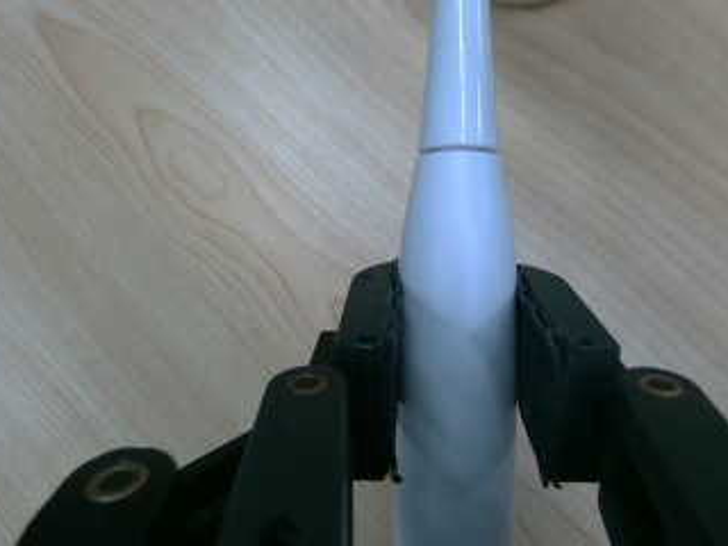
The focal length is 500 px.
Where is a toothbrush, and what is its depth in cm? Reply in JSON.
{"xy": [458, 274], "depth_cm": 8.9}
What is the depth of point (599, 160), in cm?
16.7
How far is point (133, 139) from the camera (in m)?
0.172
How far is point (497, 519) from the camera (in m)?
0.092
